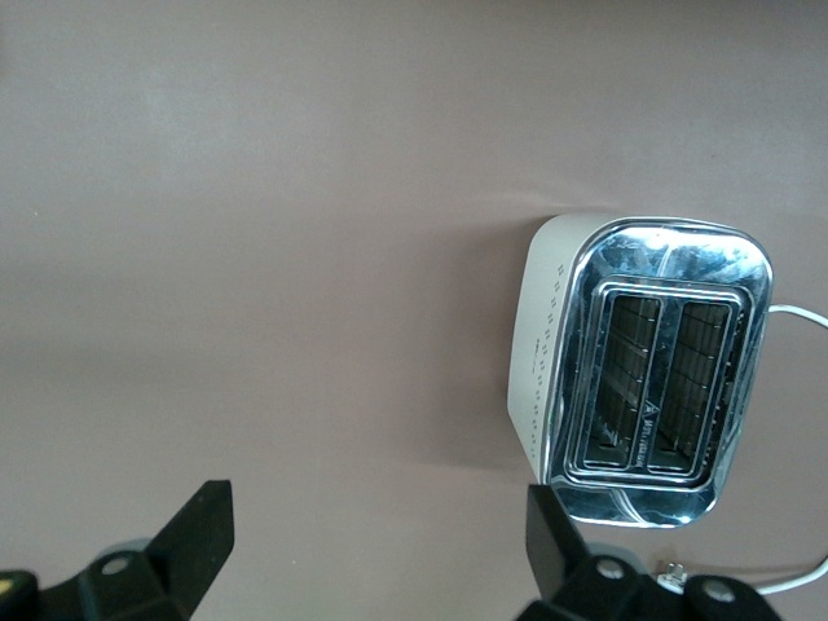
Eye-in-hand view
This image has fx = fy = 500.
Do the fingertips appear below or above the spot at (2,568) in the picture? above
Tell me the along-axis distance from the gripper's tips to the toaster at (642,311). about 0.224 m
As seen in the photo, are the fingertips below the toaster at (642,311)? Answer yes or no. yes
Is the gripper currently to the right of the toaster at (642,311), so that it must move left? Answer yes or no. no
